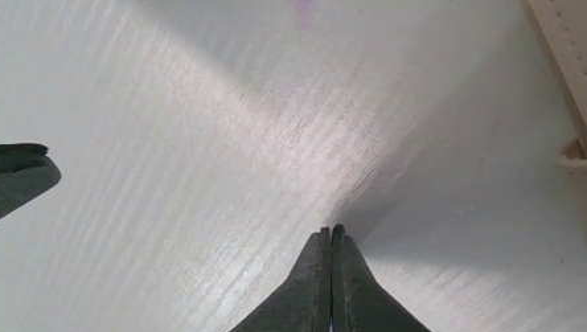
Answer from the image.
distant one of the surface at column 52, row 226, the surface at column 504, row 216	surface at column 52, row 226
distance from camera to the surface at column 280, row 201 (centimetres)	15.5
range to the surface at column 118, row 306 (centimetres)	20.1
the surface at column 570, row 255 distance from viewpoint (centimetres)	12.6
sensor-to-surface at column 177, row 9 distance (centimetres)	14.6
